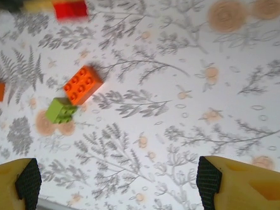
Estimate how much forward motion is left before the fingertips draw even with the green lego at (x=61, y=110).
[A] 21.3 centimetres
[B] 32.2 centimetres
[A] 21.3 centimetres
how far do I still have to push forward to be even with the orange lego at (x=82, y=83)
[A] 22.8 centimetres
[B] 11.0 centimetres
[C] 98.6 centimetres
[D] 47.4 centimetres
[A] 22.8 centimetres
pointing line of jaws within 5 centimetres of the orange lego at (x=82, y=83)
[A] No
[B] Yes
[A] No
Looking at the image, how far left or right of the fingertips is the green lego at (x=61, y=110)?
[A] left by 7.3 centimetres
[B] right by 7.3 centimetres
[A] left by 7.3 centimetres
